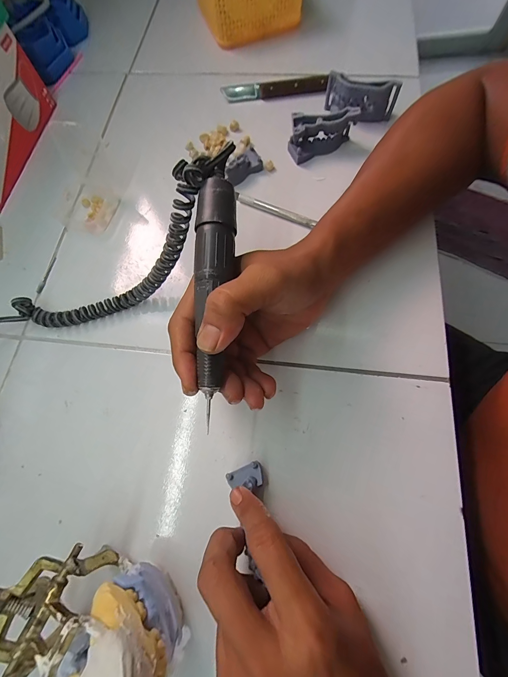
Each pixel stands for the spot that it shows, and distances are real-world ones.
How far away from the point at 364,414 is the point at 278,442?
0.077 m

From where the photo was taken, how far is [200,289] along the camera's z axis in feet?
0.649

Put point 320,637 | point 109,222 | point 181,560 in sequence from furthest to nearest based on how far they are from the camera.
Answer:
point 109,222 > point 181,560 > point 320,637

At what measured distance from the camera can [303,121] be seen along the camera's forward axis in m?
0.324

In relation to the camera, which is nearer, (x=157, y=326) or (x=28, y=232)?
(x=157, y=326)

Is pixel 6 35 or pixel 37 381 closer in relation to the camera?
pixel 37 381

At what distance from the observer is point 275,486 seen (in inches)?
9.38

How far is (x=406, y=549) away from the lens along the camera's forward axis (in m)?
0.218

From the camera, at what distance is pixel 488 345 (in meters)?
0.516

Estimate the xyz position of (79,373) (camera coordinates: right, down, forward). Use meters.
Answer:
(-0.164, 0.033, 0.280)

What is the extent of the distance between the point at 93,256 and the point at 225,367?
0.719ft

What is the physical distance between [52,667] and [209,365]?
0.592 ft

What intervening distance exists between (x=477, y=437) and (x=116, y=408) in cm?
39.7

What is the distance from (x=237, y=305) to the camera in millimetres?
176

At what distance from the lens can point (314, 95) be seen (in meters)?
0.373

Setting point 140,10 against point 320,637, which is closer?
point 320,637

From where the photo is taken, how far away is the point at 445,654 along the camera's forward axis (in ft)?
0.648

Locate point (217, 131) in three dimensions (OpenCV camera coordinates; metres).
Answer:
(-0.045, -0.250, 0.360)

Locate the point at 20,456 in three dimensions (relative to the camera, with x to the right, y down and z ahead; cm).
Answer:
(-20.1, 10.2, 25.7)

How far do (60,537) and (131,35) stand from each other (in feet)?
2.312

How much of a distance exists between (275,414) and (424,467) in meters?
0.124

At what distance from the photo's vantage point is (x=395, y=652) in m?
0.201

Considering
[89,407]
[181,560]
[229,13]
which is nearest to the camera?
[181,560]
